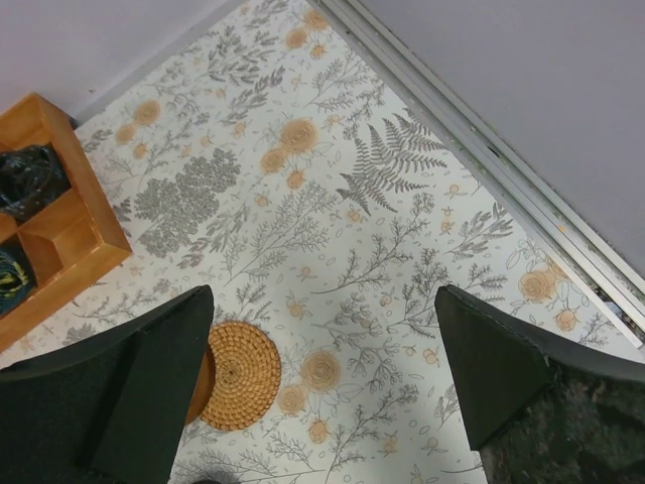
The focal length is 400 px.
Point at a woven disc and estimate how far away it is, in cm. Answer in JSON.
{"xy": [247, 358], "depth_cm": 40.3}
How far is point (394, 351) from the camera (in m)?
0.38
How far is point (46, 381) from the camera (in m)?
0.06
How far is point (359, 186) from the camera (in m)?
0.43
